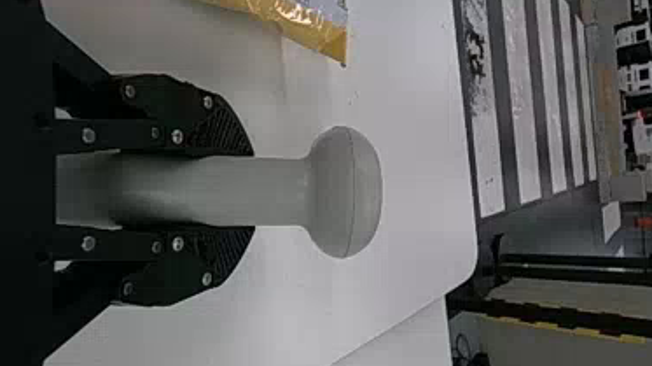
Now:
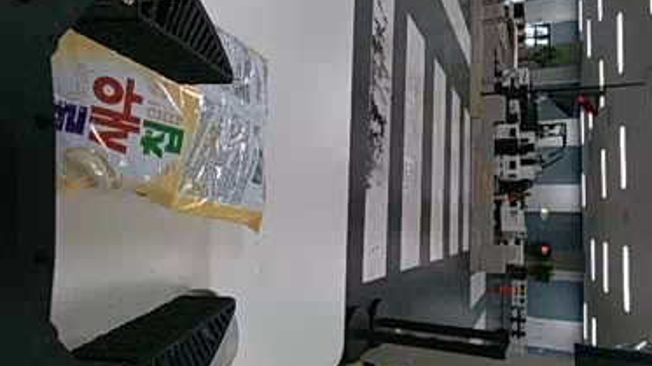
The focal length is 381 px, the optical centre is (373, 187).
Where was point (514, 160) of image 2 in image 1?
[646, 68]
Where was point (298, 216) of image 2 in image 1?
[399, 78]
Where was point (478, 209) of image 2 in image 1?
[603, 132]
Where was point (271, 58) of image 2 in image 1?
out of view
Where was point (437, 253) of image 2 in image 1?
[560, 184]
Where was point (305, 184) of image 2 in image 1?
[402, 39]
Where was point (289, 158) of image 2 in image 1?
[376, 0]
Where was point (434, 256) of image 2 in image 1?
[557, 188]
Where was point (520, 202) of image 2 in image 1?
out of view
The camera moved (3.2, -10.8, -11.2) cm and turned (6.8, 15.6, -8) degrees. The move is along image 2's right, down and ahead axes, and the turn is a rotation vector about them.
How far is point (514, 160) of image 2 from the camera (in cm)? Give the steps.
In image 1: (646, 68)
Lens distortion: small
Without the rotation = (646, 68) rotated by (-6.8, -15.6, 8) degrees = (516, 155)
Disparity in y = 155 - 160 = -5 px, too small to triangulate
Estimated depth ≈ 869.6 cm
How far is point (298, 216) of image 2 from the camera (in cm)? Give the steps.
In image 1: (399, 78)
Lens distortion: small
Without the rotation = (399, 78) rotated by (-6.8, -15.6, 8) degrees = (307, 122)
Disparity in y = 122 - 216 = -94 px
Pixels from centre = 122 - 187 = -65 px
Depth = (focal length · move down - pixels from centre · move ahead) / disparity = (381 · (-10.8) - (-65) · (-11.2)) / (-94) = (-4114.8 - 728) / (-94) = -4842.8 / (-94) = 51.5 cm
